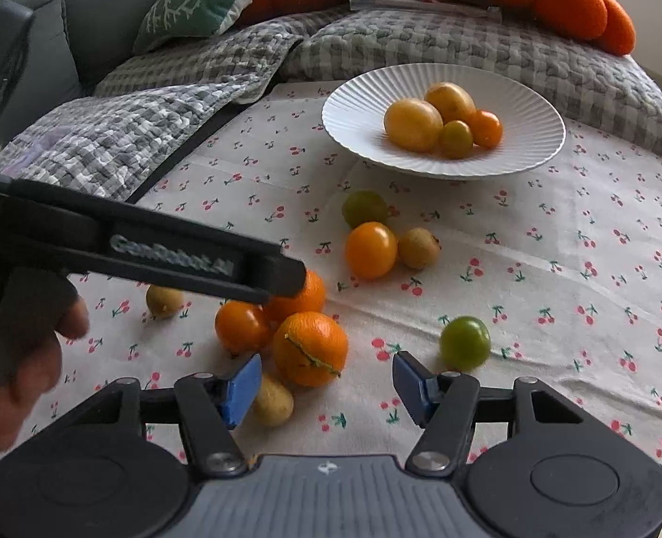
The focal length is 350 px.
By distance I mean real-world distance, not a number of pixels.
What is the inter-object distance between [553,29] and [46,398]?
2.297 ft

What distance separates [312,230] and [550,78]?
0.322m

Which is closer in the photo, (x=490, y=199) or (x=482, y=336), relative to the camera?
(x=482, y=336)

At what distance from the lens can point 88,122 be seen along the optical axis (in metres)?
0.358

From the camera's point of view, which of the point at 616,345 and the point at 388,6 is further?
the point at 388,6

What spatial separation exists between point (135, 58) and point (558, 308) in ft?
2.829

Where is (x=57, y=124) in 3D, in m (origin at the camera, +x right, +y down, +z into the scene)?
(-0.478, -0.257, 0.438)

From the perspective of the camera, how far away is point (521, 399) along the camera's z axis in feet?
0.248

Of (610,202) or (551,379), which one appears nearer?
(551,379)

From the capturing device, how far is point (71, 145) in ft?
1.023

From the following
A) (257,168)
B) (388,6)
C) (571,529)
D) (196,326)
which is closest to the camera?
(571,529)

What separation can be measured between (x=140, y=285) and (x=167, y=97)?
0.840ft

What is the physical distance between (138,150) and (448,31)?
0.386 m

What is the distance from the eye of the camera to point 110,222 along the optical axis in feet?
0.256

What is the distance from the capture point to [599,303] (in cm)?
17.6

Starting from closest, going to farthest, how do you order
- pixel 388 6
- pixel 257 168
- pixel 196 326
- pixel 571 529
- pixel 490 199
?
pixel 571 529, pixel 196 326, pixel 490 199, pixel 257 168, pixel 388 6

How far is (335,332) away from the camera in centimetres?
16.4

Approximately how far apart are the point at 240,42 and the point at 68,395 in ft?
1.565

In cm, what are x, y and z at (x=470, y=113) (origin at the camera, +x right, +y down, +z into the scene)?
(12.0, -13.4, 26.6)

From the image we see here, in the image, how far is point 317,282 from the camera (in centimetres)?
19.0

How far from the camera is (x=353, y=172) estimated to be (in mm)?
287

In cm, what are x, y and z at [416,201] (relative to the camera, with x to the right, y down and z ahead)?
(6.4, -5.0, 25.5)

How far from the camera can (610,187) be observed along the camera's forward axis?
0.238m
